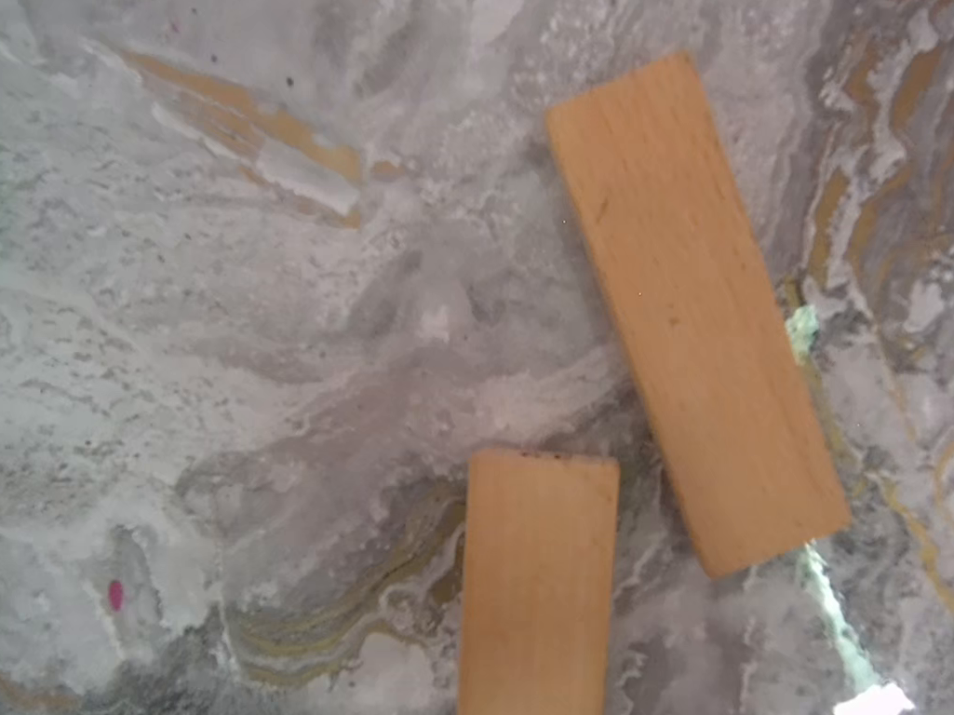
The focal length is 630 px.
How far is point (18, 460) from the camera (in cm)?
11.9
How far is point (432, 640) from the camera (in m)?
0.119
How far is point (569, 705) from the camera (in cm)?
10.3
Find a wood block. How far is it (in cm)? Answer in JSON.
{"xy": [634, 136], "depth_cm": 9.7}
